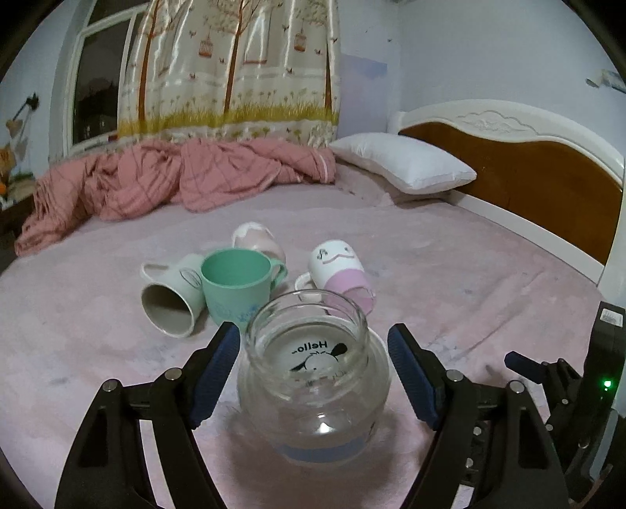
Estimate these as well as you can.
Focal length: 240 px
Question: What's the camera's distance to the crumpled pink blanket @ 176,180? Use inches.
Answer: 31.2 in

Question: How far back from the lens is the green cup @ 234,289? Use inches.
Answer: 9.8 in

Question: Give the 3D distance separating the white pillow @ 403,166 and the white mug @ 171,299. Use inches.
Answer: 30.1 in

Question: please estimate depth for the white pillow @ 403,166
Use inches.
Answer: 28.7 in

